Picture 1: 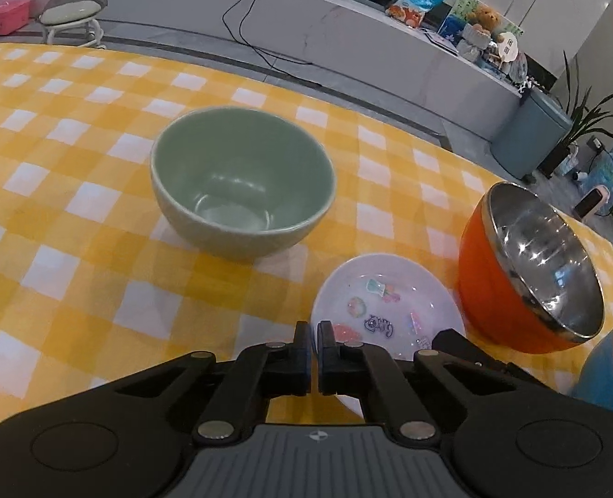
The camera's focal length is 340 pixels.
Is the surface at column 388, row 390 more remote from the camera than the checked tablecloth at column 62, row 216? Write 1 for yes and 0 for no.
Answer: 0
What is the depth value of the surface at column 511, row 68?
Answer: The camera is 50.0 inches from the surface at column 511, row 68.
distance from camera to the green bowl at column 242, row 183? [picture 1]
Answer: 8.0 inches, roughly.
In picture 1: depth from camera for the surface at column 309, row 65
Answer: The depth is 50.7 inches.
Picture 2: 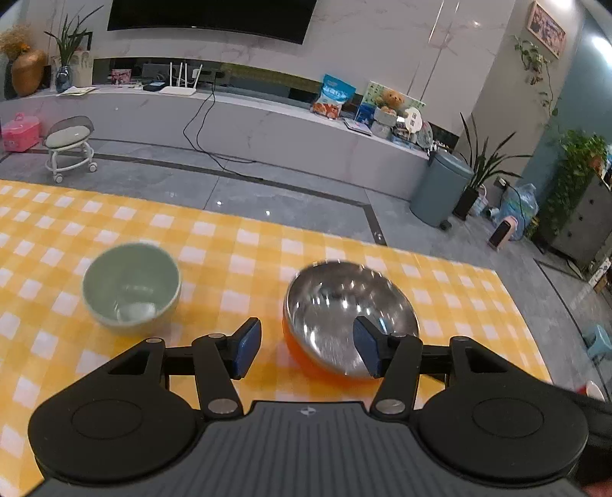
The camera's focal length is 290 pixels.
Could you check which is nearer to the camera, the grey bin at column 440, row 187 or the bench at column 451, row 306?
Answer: It's the bench.
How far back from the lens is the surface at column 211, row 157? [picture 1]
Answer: The camera is 7.4 inches from the surface at column 211, row 157.
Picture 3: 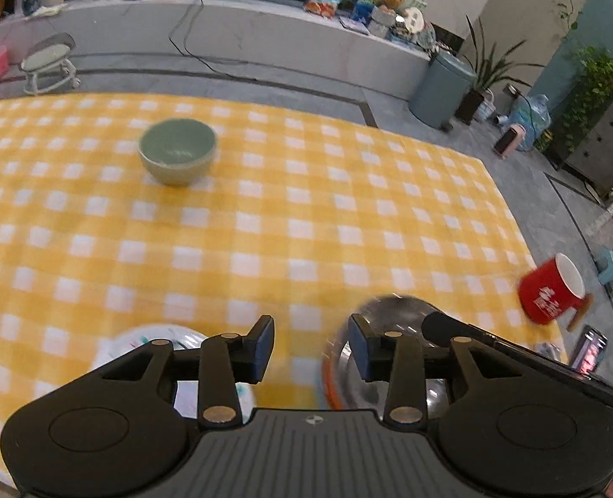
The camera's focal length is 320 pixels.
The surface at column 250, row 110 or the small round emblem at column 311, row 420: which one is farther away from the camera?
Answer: Looks like the surface at column 250, row 110.
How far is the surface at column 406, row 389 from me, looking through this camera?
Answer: 2.7 inches from the camera.
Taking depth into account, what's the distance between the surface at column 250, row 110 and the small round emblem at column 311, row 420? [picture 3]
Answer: Looks like 19.8 inches.
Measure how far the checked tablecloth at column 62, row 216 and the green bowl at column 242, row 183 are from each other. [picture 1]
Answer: Best guess: 4.5 inches.
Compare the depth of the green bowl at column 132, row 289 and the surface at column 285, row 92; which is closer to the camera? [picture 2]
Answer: The green bowl at column 132, row 289 is closest.
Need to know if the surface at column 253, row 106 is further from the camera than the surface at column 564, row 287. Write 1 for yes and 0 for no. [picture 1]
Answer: 1
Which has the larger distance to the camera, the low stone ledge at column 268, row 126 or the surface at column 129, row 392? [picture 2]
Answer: The more distant is the low stone ledge at column 268, row 126.
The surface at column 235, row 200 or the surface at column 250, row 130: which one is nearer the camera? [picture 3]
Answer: The nearer one is the surface at column 235, row 200.
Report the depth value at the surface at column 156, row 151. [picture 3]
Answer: Looks like 13.5 inches.
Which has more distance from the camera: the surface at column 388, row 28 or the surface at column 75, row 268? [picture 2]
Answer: That would be the surface at column 388, row 28.
